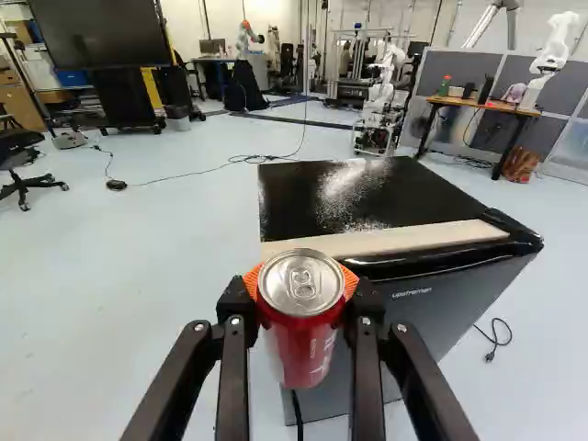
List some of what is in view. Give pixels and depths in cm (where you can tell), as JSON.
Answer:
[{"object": "red drink can", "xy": [309, 355]}, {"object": "small black fridge", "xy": [426, 316], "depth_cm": 42.8}]

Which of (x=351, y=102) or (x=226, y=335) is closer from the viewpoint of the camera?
(x=226, y=335)

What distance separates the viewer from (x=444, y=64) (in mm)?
2692

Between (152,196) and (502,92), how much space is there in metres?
3.980

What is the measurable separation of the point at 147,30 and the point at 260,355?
395.1 centimetres

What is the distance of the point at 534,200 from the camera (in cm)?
213.2

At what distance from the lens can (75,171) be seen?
8.211 feet

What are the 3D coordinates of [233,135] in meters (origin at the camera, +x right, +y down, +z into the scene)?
(-1.146, -1.582, 3.700)

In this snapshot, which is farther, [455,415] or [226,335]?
[226,335]

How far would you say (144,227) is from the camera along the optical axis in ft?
5.540

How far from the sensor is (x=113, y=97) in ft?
10.717

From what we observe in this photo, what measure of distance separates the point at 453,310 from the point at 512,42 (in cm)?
460.8

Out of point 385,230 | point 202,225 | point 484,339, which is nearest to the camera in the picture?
point 385,230

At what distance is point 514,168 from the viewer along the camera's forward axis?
7.971 feet

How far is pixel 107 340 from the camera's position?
39.23 inches

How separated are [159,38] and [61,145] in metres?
2.116

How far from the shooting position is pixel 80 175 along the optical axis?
2.426 metres

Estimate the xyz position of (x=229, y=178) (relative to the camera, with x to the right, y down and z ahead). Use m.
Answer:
(-0.793, -0.555, 2.402)
